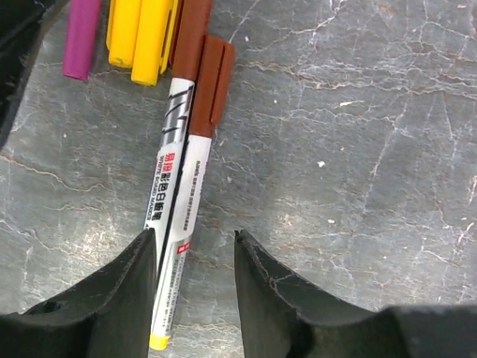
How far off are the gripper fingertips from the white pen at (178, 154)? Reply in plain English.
The gap between the jaw tips and the white pen at (178, 154) is about 3.8 cm.
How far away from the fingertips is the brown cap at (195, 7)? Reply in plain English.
The brown cap at (195, 7) lies roughly 9.5 cm from the fingertips.
